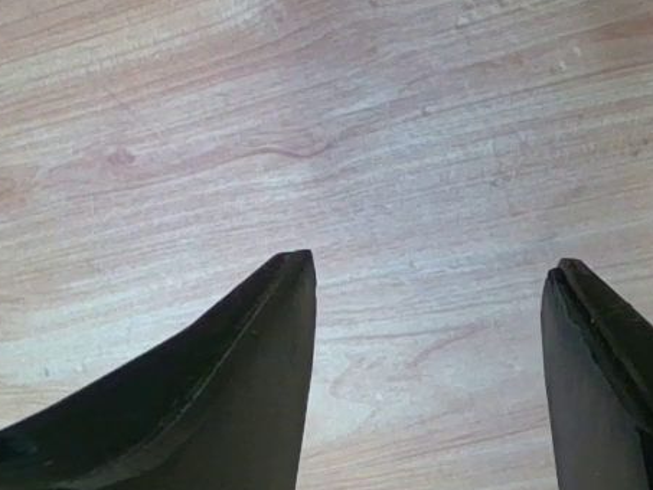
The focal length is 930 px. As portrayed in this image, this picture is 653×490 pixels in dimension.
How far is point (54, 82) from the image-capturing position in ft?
0.930

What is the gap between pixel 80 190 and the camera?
0.968 ft

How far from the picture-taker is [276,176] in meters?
0.269

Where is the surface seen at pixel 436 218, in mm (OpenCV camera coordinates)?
(31, -8, 256)

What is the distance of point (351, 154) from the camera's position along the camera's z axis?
258mm

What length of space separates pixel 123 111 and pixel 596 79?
0.137 metres

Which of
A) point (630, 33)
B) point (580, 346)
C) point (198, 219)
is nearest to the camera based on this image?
point (580, 346)

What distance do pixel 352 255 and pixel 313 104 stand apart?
0.045 meters

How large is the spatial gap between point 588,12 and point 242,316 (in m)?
0.146

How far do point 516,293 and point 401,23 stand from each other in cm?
8.0

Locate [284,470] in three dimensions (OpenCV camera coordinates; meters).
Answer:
(-0.005, 0.029, 0.124)

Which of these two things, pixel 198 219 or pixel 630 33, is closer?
pixel 630 33

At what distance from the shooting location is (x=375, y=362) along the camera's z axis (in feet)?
0.919

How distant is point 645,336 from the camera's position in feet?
0.335

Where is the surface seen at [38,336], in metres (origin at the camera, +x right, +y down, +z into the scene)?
(-0.094, 0.029, 0.323)

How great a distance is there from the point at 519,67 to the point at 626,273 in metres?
0.062

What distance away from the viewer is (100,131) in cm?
28.4

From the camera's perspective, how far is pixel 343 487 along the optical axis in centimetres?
30.2

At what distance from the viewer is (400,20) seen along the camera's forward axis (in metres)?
0.239

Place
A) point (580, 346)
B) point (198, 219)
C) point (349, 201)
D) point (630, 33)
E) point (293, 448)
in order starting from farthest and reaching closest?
point (198, 219) → point (349, 201) → point (630, 33) → point (293, 448) → point (580, 346)

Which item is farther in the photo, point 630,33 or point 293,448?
point 630,33

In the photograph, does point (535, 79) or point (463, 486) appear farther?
point (463, 486)

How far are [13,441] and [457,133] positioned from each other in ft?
0.595
